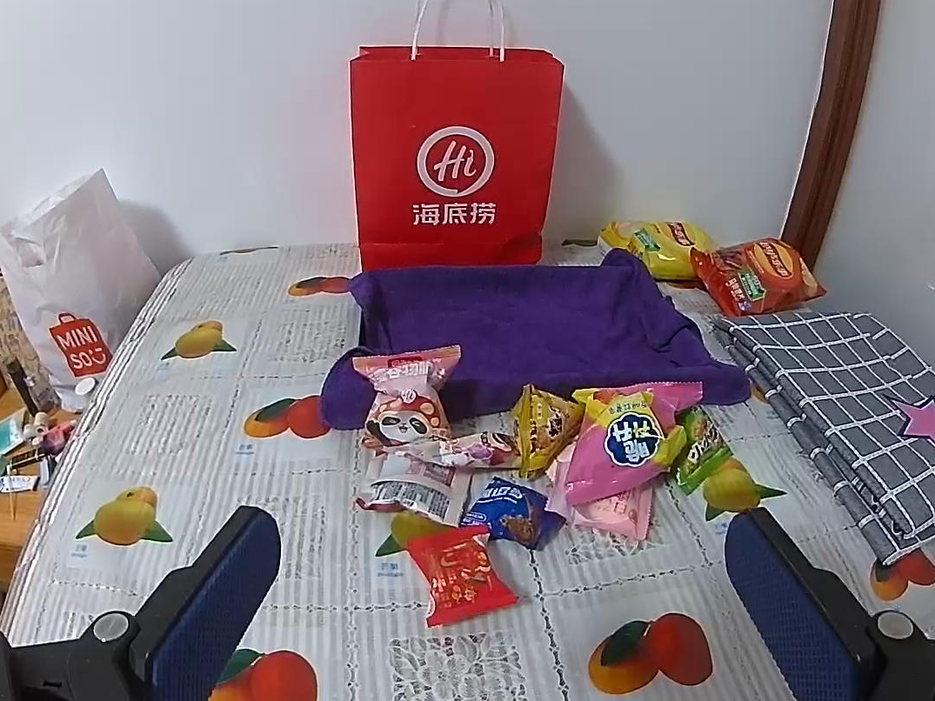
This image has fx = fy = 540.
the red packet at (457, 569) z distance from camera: 0.31 m
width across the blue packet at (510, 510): 0.06 m
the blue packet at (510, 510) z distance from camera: 0.37 m
